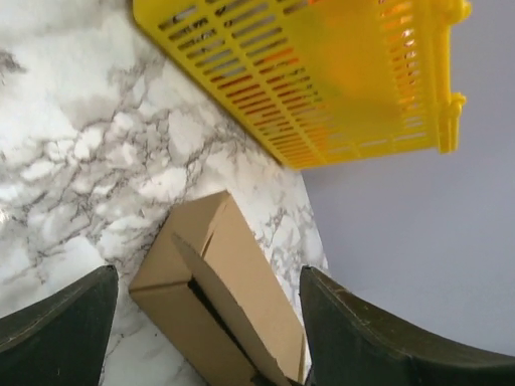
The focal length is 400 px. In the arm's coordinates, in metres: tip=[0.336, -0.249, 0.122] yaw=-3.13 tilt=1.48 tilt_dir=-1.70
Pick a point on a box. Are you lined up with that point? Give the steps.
Box: pixel (204, 283)
Where the gripper would land if it went straight down: (32, 318)
Offset right in the picture ≈ 0.066 m
Offset up in the picture ≈ 0.029 m
Picture right, in the arm's axes = (cos(yaw), sin(yaw)) = (cos(-3.13), sin(-3.13)) = (-1.000, -0.012)
Picture up, in the arm's axes = (-sin(yaw), cos(yaw)) = (0.012, -1.000)
Move = offset right × picture right + offset up × picture up = 0.066 × (-1.000, -0.012) + 0.029 × (0.012, -1.000) = (-0.066, -0.030) m
Goal = tip + move = (0.336, -0.249) + (-0.066, -0.030) = (0.270, -0.279) m
Distance to move = √((-0.066)² + (-0.030)²) = 0.072 m
Lined up (within 0.02 m)? 0.072 ≥ 0.02, so no
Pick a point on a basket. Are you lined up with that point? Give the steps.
Basket: pixel (329, 67)
Where the gripper would land if it went straight down: (32, 318)
Offset right in the picture ≈ 0.158 m
Offset up in the picture ≈ 0.270 m
Picture right, in the arm's axes = (cos(yaw), sin(yaw)) = (cos(-3.13), sin(-3.13)) = (-1.000, -0.012)
Picture up, in the arm's axes = (-sin(yaw), cos(yaw)) = (0.012, -1.000)
Move = offset right × picture right + offset up × picture up = 0.158 × (-1.000, -0.012) + 0.270 × (0.012, -1.000) = (-0.155, -0.272) m
Goal = tip + move = (0.336, -0.249) + (-0.155, -0.272) = (0.181, -0.521) m
Distance to move = √((-0.155)² + (-0.272)²) = 0.313 m
Lined up (within 0.02 m)? 0.313 ≥ 0.02, so no
